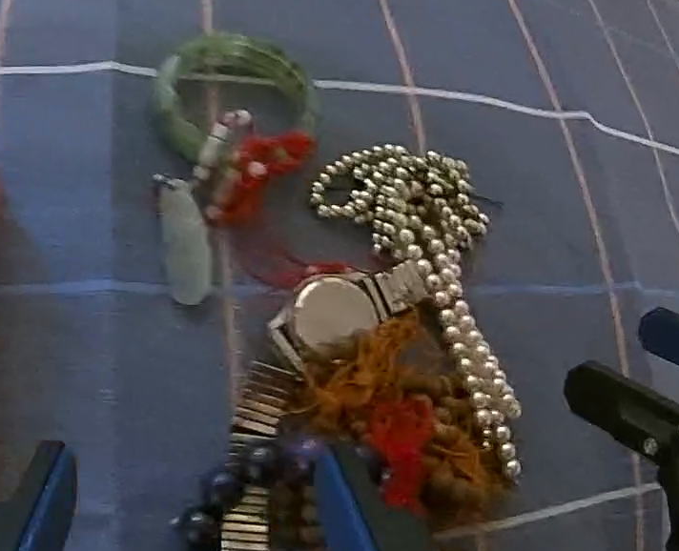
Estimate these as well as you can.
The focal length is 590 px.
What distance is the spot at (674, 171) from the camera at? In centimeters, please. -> Roughly 32.7 cm.
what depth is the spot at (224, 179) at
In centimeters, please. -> It's about 19.9 cm away.
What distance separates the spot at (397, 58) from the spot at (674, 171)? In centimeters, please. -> Just about 20.1 cm.
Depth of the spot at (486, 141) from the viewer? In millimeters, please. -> About 265 mm.
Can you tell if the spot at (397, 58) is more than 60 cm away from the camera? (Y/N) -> N.
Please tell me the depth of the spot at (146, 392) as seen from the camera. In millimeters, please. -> 177 mm.
